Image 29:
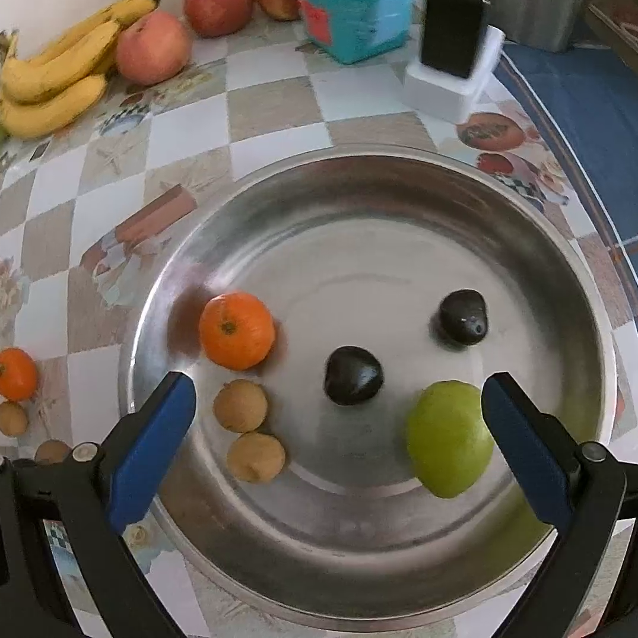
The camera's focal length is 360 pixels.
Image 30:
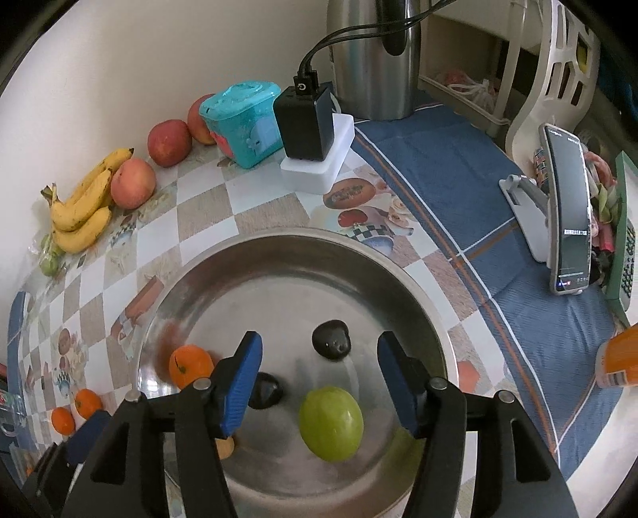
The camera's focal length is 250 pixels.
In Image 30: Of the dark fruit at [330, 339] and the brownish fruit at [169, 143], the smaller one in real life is the dark fruit.
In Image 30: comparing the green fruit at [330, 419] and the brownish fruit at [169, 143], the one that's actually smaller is the green fruit.
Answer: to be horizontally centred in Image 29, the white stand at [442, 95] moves left.
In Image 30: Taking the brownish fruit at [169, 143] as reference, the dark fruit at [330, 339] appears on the right side in the photo.
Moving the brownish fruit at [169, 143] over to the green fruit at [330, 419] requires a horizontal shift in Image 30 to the right.
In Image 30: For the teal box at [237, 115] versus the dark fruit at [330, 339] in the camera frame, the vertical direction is up.
